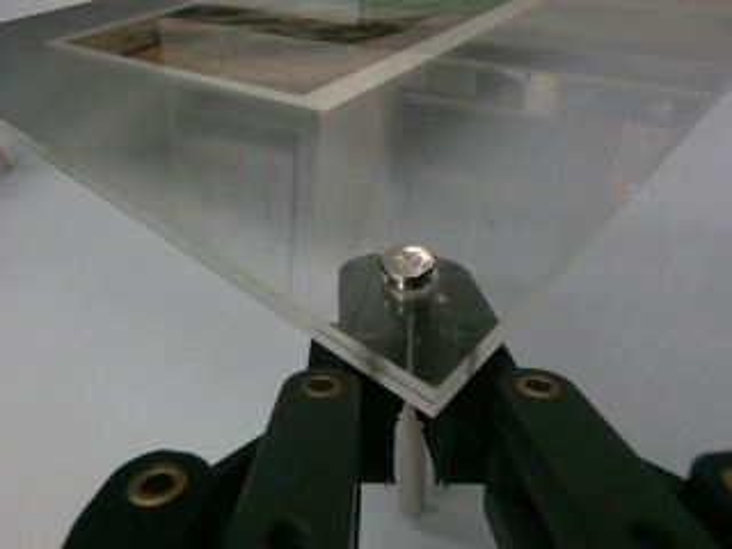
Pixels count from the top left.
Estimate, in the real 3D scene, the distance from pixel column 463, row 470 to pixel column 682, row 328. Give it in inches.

3.2 in.

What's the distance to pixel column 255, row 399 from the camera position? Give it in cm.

14.2 cm.

